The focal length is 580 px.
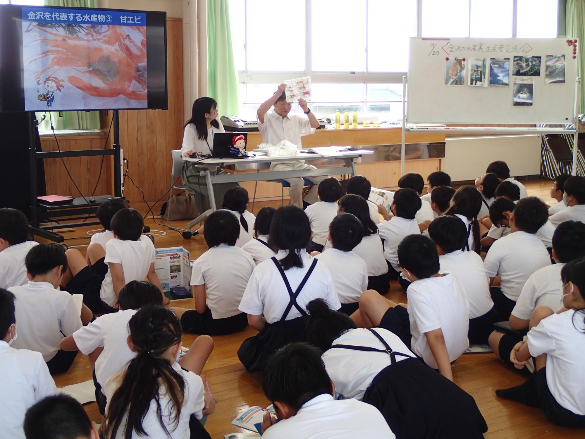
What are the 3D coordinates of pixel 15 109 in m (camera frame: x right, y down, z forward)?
(-2.08, -0.83, 4.39)

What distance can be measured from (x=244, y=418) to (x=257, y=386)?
409 mm

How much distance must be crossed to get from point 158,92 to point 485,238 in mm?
2926

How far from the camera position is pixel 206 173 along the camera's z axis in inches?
190

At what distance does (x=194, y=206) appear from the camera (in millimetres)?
5879

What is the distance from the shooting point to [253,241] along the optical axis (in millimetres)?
3207

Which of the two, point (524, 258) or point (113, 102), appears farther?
point (113, 102)

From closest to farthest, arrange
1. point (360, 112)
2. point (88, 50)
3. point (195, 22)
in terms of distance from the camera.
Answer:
point (88, 50)
point (195, 22)
point (360, 112)

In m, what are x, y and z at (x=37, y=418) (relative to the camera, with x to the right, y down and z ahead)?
(-0.54, 0.42, 1.24)

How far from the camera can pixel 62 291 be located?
2.57 meters

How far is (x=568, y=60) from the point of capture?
228 inches

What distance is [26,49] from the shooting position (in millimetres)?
4352

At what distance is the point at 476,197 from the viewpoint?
3465 millimetres

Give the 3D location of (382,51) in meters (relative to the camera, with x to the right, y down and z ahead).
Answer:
(1.19, -2.22, 7.73)

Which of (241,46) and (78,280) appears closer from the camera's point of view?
(78,280)

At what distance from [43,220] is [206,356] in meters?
3.79

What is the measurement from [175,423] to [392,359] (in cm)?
66

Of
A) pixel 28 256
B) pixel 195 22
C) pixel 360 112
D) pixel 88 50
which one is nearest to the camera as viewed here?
pixel 28 256

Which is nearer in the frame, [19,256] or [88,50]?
[19,256]

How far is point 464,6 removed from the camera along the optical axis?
813cm

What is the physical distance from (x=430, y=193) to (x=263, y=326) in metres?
2.27

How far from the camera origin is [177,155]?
5.34 meters

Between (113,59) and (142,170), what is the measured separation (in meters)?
1.69
